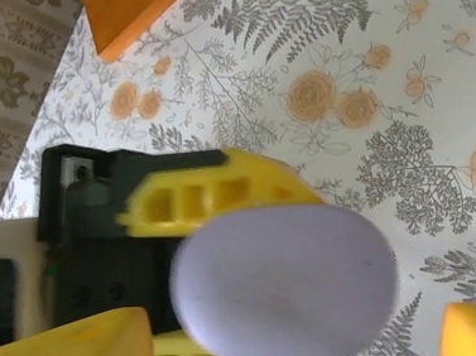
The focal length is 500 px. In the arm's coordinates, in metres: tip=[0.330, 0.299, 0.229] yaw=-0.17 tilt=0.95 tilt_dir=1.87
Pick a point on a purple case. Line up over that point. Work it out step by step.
Purple case: at (280, 282)
Going straight down, the gripper lands at: (369, 329)
Gap right in the image ≈ -0.019 m
Gap up in the image ≈ 0.012 m
Image right, in the arm's axes = (cos(yaw), sin(yaw)) = (cos(-0.17), sin(-0.17)) = (0.986, -0.169)
Image up, in the arm's axes = (-sin(yaw), cos(yaw)) = (0.169, 0.986)
Move = gap right × image right + gap up × image up = -0.019 × (0.986, -0.169) + 0.012 × (0.169, 0.986) = (-0.017, 0.015) m
Target = tip + move = (0.330, 0.299) + (-0.017, 0.015) = (0.313, 0.314) m
Distance to move = √((-0.017)² + 0.015²) = 0.023 m
Lined up to begin with (within 0.02 m)? 0.023 ≥ 0.02, so no
